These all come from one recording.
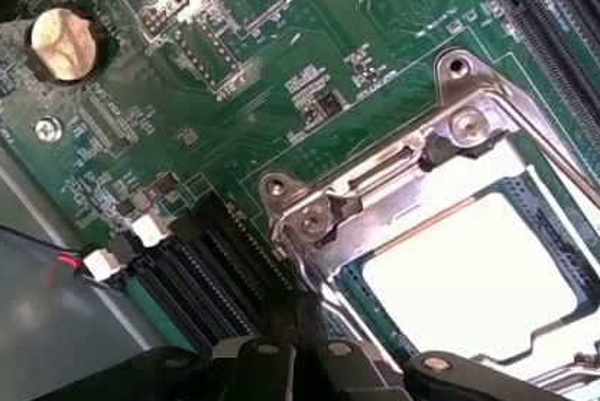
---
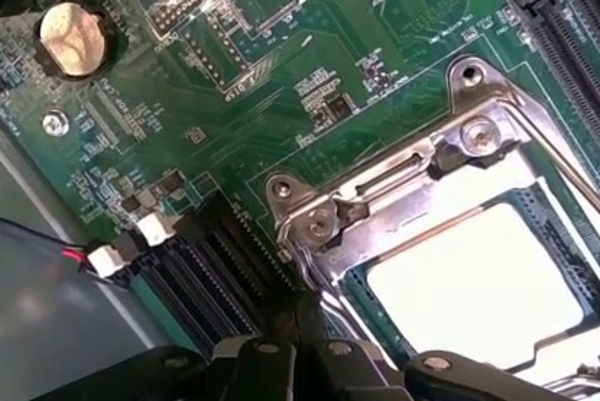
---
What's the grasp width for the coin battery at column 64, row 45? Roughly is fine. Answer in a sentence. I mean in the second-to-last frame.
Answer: The coin battery at column 64, row 45 is approximately 0.02 m in width.
